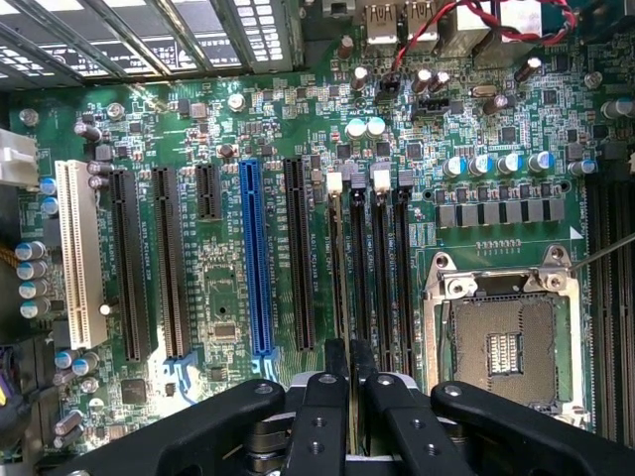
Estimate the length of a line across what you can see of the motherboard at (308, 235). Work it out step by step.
Real span ≈ 26.5 cm
Edge pixels: (46, 247), (586, 223)
Span in the image = sqrt((586 - 46)^2 + (247 - 223)^2) = 541 px
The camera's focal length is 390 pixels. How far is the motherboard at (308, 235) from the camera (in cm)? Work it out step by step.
Depth = focal length * real span / span in the image = 390 * 26.5 / 541 = 19.1 cm
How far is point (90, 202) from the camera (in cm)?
18.4
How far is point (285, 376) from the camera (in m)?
0.193
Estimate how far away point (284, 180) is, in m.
0.189
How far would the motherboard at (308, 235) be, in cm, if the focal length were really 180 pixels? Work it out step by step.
Depth = focal length * real span / span in the image = 180 * 26.5 / 541 = 8.8 cm
